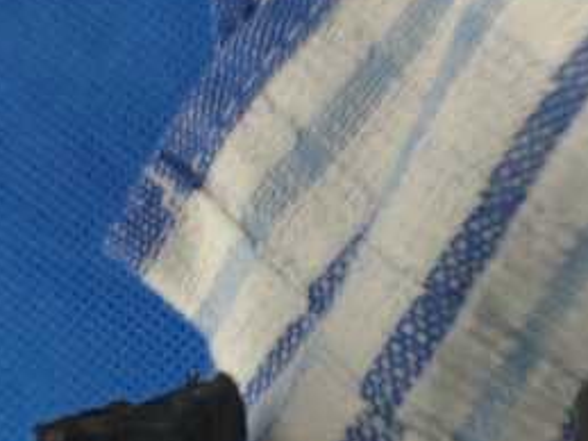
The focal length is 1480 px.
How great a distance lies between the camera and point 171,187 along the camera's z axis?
0.189m

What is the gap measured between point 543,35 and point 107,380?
0.229 ft

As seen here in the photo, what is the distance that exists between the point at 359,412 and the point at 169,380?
2.9 cm

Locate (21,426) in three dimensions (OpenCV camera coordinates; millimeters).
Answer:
(-35, 26, 191)

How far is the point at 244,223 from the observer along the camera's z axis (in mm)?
185

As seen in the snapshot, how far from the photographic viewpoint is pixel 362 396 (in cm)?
17.4

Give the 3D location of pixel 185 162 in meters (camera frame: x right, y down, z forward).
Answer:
(-0.014, -0.007, 0.189)

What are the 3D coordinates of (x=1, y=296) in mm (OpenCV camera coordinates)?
(-37, 10, 192)

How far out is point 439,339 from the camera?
0.570 ft

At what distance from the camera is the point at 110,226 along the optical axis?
7.55 inches

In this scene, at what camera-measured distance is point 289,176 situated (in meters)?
0.185

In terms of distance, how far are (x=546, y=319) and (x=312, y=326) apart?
28 millimetres

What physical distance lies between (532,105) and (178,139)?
46 mm

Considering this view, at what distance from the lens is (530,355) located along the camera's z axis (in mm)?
175

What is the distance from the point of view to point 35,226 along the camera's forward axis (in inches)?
7.58

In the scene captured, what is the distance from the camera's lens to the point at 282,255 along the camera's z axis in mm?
183

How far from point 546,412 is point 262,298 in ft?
0.123

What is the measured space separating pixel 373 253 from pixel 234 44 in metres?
0.032
